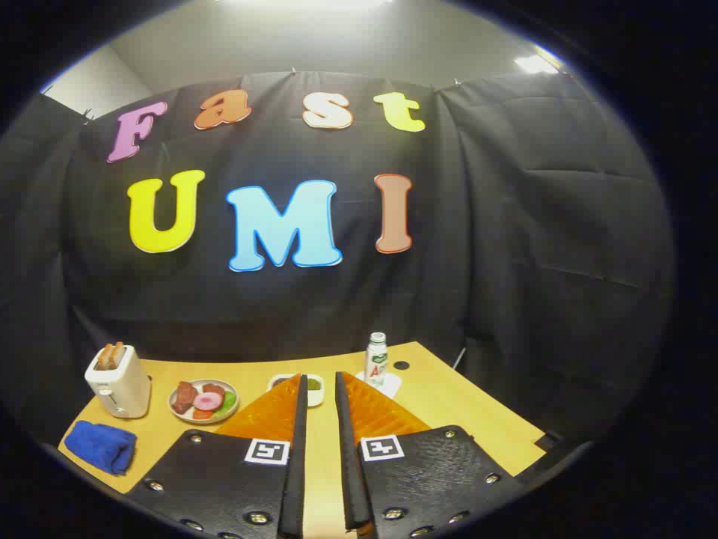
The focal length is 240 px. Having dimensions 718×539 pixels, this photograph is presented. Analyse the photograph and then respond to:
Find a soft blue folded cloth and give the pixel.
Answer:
[101,446]

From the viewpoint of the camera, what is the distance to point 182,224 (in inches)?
21.81

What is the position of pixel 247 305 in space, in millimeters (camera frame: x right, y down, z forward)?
(-315, 119, 641)

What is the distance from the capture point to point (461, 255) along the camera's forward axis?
2.698ft

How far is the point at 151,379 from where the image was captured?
16.65 inches

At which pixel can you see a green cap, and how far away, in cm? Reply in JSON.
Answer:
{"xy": [377, 338], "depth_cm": 57.0}

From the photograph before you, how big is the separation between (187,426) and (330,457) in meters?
0.297

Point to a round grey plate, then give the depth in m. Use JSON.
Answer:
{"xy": [203, 401], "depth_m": 0.374}

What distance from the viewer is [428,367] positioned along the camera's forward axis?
691 mm

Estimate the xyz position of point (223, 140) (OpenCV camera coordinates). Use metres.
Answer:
(-0.390, -0.464, 0.564)

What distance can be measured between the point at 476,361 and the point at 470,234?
53.6 cm

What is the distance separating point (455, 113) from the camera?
2.389 ft

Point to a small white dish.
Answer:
[313, 389]

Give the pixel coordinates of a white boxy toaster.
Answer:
[120, 383]

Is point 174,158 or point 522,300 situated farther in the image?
point 522,300

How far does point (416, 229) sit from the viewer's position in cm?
79.3

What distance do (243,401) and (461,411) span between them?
1.697ft

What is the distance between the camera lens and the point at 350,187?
27.60 inches

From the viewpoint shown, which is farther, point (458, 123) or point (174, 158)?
point (458, 123)

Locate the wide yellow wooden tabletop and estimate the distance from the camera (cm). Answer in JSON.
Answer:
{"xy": [434, 404], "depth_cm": 49.2}

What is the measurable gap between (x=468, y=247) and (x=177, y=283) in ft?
3.136

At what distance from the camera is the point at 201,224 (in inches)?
22.63
